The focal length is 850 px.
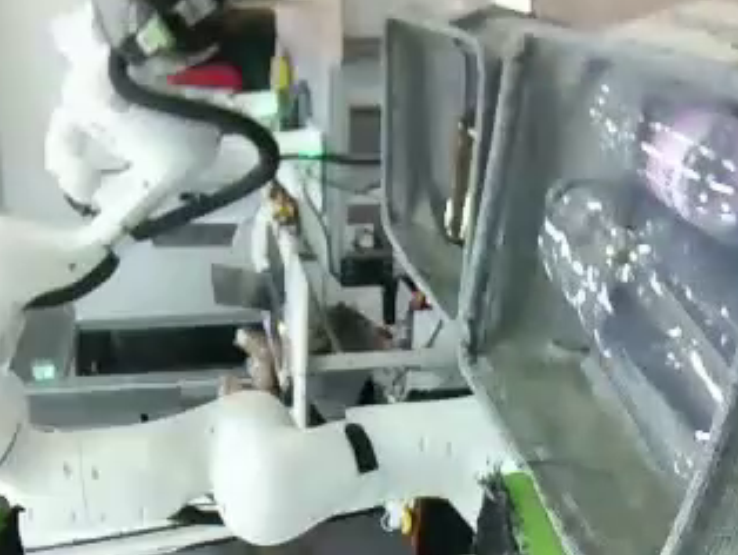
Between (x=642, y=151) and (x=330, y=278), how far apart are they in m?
1.92

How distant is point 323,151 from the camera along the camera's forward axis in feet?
7.04

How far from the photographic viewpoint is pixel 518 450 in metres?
0.45

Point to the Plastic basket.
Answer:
(718, 356)

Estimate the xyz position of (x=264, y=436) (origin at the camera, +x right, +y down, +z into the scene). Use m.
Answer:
(-0.106, 0.164, 0.870)

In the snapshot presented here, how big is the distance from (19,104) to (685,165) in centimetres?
522.3

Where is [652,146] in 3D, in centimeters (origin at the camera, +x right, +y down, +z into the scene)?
(14.5, -6.6, 41.7)

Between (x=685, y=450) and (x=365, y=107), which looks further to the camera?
(x=365, y=107)

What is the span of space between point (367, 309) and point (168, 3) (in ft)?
6.71

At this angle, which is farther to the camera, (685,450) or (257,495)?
(257,495)

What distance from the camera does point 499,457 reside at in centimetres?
94.2

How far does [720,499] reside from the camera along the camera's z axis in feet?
0.96

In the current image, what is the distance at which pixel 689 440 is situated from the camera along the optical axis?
0.45 metres

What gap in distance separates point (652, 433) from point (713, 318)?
0.08 meters

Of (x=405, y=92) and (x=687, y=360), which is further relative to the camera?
(x=405, y=92)

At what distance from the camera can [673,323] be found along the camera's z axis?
0.46m

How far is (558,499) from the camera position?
41.1 centimetres

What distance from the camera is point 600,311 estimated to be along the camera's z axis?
0.51 m
